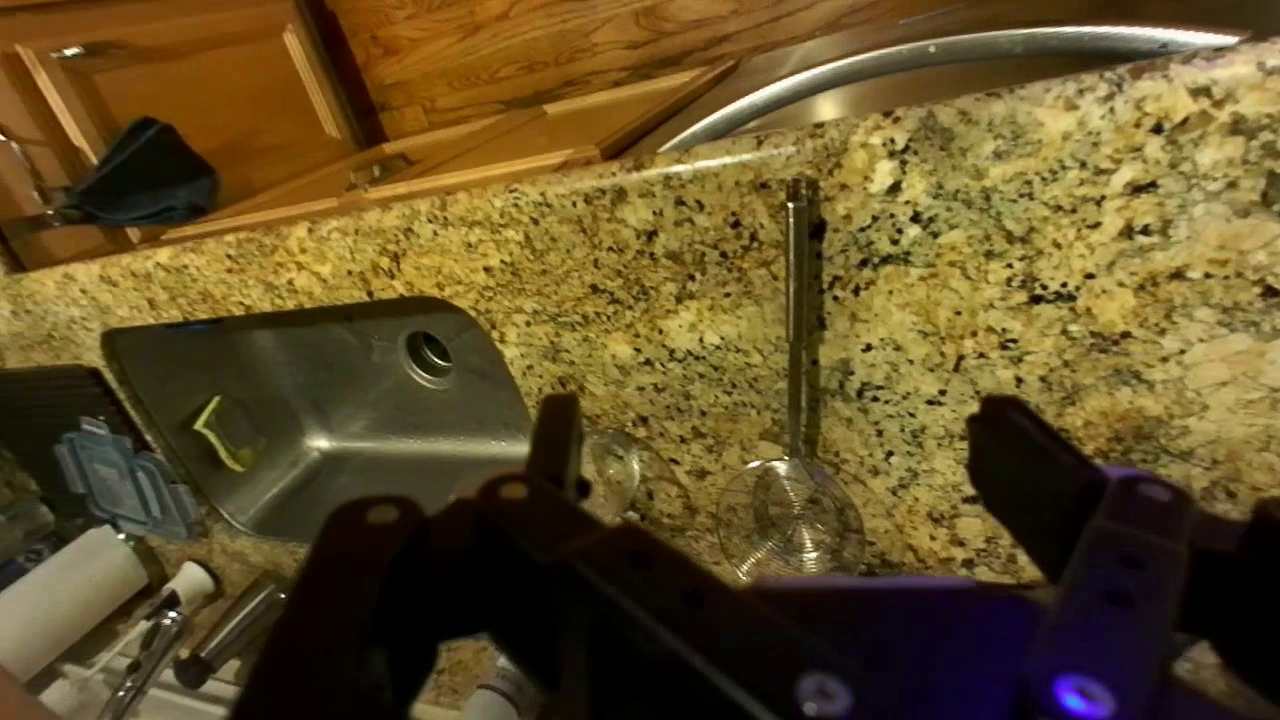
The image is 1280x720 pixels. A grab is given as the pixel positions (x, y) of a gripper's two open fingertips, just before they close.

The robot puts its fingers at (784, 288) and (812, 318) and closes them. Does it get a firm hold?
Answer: No

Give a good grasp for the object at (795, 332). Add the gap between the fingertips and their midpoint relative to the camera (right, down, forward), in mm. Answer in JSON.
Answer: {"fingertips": [[777, 329], [821, 332]], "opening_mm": 36, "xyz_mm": [129, -26, 611]}

